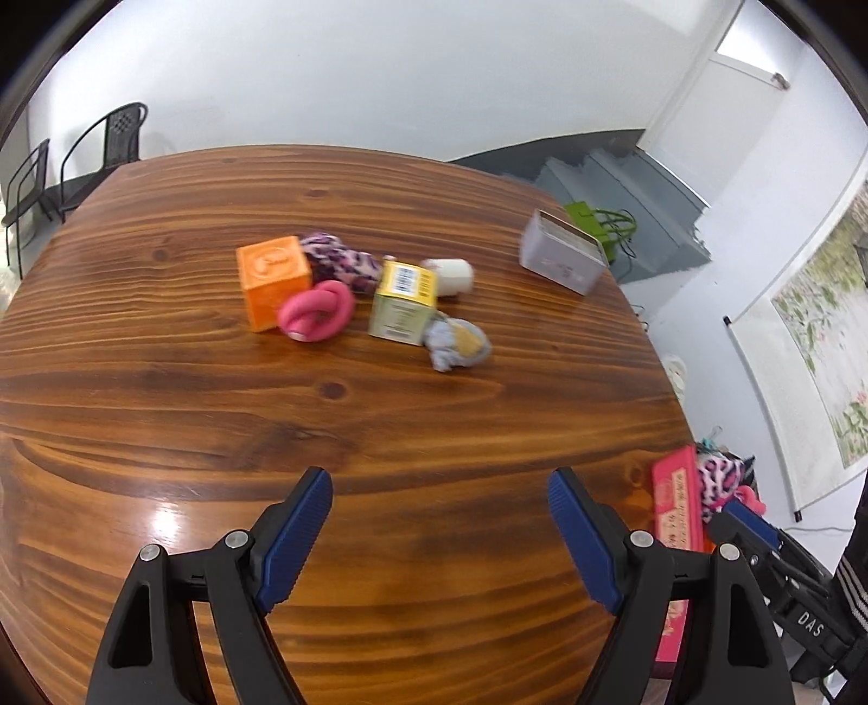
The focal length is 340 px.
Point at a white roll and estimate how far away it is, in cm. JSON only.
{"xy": [449, 276], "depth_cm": 31.0}
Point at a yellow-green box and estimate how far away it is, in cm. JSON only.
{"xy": [403, 301], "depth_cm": 25.0}
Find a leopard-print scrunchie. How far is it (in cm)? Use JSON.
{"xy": [339, 261], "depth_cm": 27.2}
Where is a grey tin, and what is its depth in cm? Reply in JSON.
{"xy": [565, 252], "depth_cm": 38.6}
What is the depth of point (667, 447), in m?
0.33
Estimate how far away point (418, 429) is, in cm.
25.3
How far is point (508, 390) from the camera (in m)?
0.30
